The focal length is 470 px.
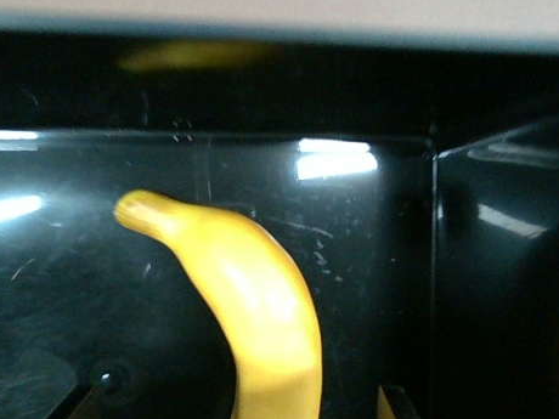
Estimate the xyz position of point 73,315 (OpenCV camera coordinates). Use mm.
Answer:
(-89, 46, 198)

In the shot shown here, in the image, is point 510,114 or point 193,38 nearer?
point 193,38

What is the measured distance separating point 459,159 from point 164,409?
0.171 meters

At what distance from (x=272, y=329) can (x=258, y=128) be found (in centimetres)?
8.8

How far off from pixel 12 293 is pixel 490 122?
0.209 m

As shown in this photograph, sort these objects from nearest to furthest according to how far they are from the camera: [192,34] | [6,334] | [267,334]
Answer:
[192,34]
[267,334]
[6,334]

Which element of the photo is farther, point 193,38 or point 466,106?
point 466,106

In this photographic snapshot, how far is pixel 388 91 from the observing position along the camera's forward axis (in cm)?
16.6

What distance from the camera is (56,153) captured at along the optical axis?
19.8 cm

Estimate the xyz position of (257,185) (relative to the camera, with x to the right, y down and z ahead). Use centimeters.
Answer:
(-1.0, -1.1, 21.1)

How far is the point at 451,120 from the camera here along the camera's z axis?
8.02 inches

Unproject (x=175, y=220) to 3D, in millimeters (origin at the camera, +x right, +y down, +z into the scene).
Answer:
(-41, 4, 185)

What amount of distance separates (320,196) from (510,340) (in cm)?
9.7

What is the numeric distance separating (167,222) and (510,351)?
142 millimetres

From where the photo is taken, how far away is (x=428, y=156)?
0.224 meters

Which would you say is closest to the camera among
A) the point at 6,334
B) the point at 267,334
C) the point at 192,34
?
the point at 192,34

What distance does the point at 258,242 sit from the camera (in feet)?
0.590

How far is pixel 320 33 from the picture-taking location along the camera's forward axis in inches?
4.83

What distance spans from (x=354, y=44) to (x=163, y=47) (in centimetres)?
5.0

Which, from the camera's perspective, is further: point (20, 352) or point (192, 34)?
point (20, 352)

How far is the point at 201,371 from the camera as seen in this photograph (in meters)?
0.206

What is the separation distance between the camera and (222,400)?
8.18 inches

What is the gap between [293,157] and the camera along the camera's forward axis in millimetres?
213
